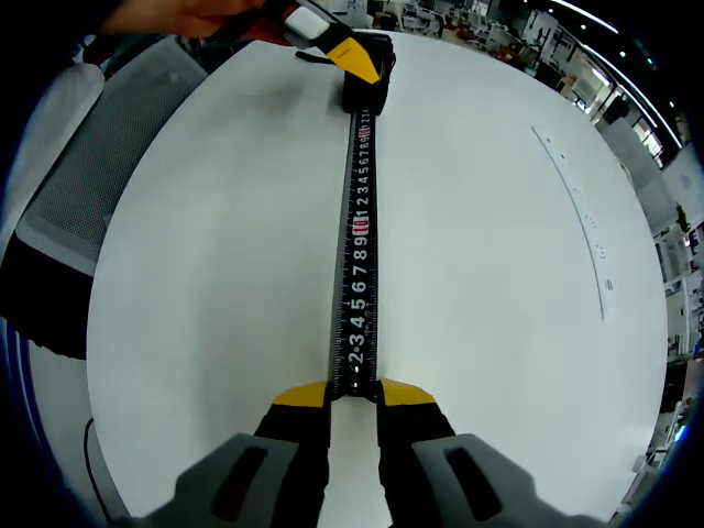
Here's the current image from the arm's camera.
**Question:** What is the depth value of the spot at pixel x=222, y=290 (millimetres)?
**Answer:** 140mm.

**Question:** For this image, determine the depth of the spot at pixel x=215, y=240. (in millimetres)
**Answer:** 151mm.

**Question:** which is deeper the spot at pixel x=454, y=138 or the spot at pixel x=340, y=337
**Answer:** The spot at pixel x=454, y=138.

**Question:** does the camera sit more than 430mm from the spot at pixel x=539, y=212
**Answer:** No.

